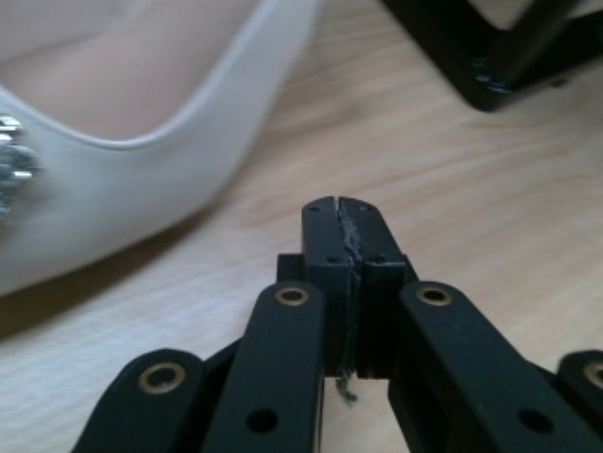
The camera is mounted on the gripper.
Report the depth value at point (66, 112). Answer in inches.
5.3 inches
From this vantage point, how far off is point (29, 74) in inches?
5.4 inches
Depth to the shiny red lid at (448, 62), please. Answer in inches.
not in frame
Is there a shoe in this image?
yes
